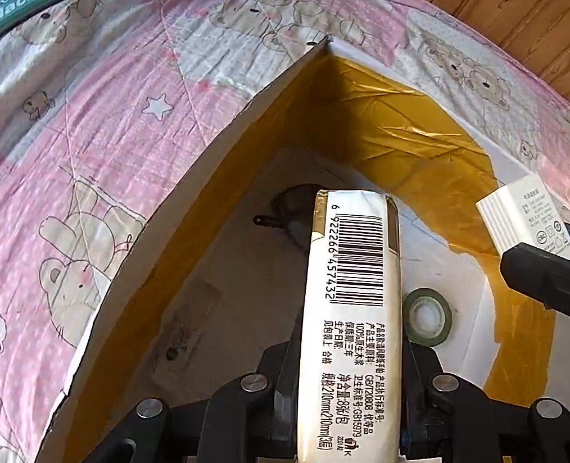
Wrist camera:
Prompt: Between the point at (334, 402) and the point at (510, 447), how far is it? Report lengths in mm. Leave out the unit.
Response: 45

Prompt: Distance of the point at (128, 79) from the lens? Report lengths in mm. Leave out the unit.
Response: 285

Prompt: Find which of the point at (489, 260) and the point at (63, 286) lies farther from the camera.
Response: point at (489, 260)

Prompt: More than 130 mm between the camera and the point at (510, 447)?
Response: no

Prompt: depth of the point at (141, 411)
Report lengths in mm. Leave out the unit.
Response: 72

